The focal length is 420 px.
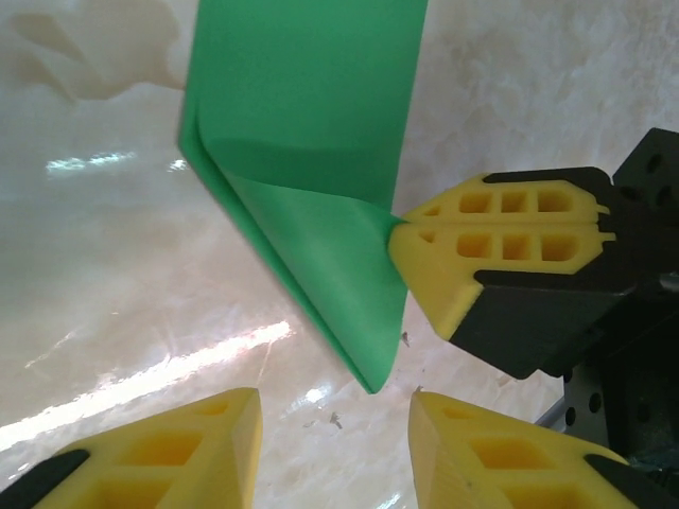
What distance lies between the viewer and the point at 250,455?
8.5cm

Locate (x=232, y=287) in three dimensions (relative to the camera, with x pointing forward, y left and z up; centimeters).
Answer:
(15.0, 3.6, -1.1)

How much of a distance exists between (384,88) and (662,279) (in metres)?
0.123

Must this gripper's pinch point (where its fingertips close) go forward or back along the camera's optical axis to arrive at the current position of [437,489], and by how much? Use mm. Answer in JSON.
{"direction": "back", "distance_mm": 22}

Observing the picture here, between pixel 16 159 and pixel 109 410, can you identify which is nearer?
pixel 16 159

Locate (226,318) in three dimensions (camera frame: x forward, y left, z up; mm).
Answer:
(151, 38, -22)

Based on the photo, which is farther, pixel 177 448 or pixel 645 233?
pixel 645 233

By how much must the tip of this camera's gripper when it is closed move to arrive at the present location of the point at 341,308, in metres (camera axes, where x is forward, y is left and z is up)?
(0.060, -0.002, 0.016)

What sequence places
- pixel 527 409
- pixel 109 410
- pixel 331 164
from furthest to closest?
pixel 527 409
pixel 331 164
pixel 109 410

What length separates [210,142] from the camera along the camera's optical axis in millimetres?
134

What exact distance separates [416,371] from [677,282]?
5.84 inches

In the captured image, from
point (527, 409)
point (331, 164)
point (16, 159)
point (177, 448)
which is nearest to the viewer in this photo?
point (177, 448)

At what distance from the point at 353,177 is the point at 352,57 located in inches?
1.83

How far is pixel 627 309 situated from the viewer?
0.111 meters

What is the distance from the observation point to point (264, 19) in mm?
137

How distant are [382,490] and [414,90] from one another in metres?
0.212

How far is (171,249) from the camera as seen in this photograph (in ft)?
0.439

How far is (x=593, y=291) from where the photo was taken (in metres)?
0.101

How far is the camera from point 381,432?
0.730 feet

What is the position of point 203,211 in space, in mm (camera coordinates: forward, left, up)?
(138, 43, 15)

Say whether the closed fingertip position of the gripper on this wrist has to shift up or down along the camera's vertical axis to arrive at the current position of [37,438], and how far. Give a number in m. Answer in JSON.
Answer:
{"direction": "down", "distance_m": 0.018}

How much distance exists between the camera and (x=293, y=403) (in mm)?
179

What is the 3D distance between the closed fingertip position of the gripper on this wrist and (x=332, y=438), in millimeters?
117

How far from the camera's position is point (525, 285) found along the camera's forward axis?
0.106 meters

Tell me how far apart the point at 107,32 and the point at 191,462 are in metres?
0.111

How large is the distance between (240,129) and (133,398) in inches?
3.75
